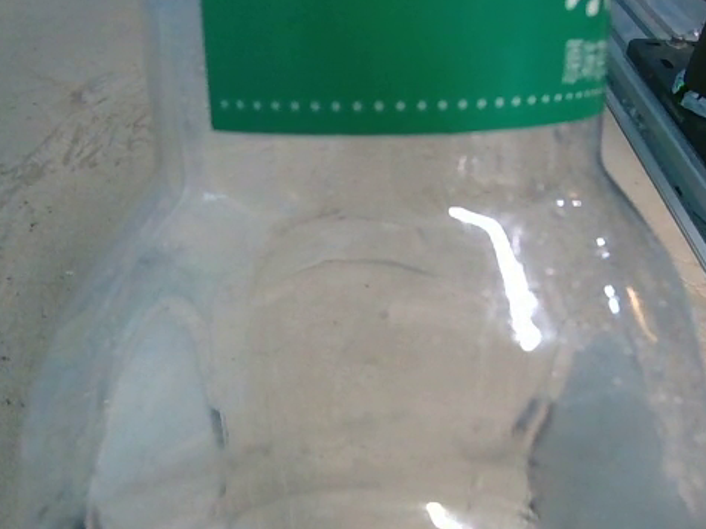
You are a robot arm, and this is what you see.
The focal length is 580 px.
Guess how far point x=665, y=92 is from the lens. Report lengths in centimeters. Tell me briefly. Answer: In camera coordinates, point x=665, y=92 has a depth of 36.8 cm.
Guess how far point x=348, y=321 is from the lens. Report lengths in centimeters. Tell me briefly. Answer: In camera coordinates, point x=348, y=321 has a depth of 22.1 cm.
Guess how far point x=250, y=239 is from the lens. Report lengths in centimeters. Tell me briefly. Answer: In camera coordinates, point x=250, y=239 has a depth of 24.7 cm.
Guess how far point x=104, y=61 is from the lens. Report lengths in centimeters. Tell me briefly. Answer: In camera coordinates, point x=104, y=61 has a depth of 39.9 cm.
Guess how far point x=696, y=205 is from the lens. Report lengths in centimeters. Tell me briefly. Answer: In camera coordinates, point x=696, y=205 has a depth of 29.6 cm.
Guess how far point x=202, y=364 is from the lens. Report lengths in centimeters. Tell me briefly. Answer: In camera coordinates, point x=202, y=364 has a depth of 20.2 cm.
